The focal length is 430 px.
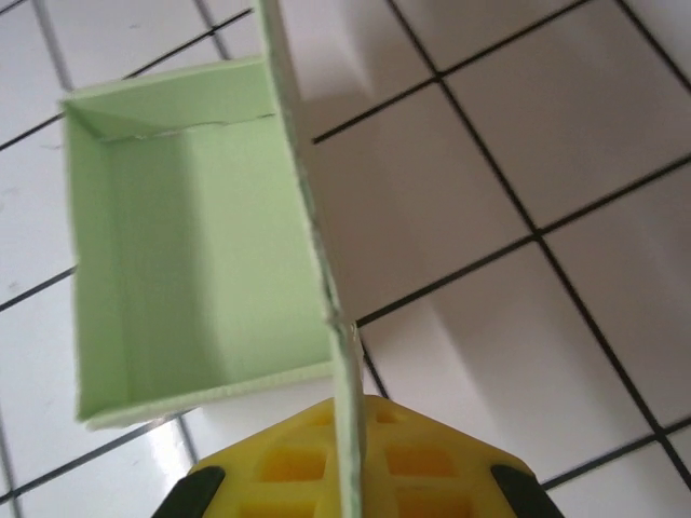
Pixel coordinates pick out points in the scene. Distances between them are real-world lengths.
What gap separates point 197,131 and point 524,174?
17.9 cm

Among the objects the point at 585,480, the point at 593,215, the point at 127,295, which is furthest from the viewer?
the point at 127,295

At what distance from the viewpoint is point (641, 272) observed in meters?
0.195

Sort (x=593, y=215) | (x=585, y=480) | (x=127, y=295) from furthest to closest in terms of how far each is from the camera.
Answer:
(x=127, y=295) > (x=593, y=215) > (x=585, y=480)

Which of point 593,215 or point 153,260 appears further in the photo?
point 153,260

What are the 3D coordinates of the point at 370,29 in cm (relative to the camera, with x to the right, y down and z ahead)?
(1.5, -13.4, 24.2)

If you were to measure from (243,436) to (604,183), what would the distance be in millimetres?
215

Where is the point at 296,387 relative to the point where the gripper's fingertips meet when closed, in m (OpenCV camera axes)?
(-0.026, 0.027, 0.118)

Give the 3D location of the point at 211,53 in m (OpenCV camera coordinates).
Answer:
(-0.081, -0.128, 0.257)

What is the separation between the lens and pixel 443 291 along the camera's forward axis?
208mm

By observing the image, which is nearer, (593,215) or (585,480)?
(585,480)

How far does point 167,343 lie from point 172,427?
1.69 inches

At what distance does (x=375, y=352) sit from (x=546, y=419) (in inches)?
3.25

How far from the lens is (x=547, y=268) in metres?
0.202

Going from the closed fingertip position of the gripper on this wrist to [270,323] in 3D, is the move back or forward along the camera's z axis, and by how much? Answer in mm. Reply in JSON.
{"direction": "forward", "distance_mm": 122}

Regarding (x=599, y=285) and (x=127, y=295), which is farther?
(x=127, y=295)

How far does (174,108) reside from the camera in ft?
0.739

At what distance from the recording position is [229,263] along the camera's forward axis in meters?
0.225

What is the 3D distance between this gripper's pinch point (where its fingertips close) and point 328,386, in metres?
0.118

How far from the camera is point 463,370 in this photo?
0.655ft

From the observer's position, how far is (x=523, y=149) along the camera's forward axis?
0.705 ft

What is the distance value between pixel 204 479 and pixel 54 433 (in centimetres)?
22.2

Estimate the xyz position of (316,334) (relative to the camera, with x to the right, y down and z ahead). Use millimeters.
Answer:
(-14, 35, 210)

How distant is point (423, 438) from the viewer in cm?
7.1

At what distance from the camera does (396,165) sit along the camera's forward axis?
0.224 meters

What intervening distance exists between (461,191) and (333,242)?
0.070 m

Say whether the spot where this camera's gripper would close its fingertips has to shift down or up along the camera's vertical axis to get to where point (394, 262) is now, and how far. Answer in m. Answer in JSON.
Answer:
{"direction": "up", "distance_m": 0.035}
